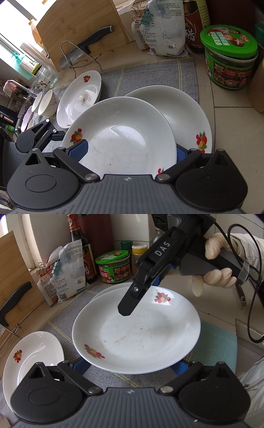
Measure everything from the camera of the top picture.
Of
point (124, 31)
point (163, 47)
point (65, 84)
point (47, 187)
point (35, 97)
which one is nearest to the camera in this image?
point (47, 187)

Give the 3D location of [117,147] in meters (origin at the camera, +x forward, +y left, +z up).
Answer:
(0.160, 0.014, -0.046)

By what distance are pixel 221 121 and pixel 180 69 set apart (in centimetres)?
12.9

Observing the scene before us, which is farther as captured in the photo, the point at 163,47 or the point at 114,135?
the point at 163,47

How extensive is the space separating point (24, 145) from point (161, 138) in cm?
21.6

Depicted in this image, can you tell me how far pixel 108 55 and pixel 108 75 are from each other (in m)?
0.112

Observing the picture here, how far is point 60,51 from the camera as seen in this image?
0.361 m

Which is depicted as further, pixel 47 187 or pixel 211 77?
pixel 211 77

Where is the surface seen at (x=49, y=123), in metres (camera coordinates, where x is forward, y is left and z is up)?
(0.195, 0.146, -0.019)

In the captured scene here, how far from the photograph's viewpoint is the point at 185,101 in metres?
0.154

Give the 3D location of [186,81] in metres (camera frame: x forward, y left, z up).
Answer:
(0.204, -0.108, 0.059)

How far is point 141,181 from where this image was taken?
54 mm

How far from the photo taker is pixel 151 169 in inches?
4.95

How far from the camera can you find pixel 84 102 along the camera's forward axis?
12.58 inches

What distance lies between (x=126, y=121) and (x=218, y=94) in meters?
0.161

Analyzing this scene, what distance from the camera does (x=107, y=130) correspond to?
6.93 inches

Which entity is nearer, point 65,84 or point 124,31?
point 124,31

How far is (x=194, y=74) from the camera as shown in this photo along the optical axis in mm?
201

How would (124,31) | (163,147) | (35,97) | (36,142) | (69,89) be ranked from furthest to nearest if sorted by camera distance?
1. (35,97)
2. (69,89)
3. (124,31)
4. (36,142)
5. (163,147)

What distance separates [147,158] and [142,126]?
4.0 centimetres

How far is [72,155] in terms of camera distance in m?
0.098

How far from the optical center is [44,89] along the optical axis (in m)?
0.599

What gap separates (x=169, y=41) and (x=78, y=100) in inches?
11.42
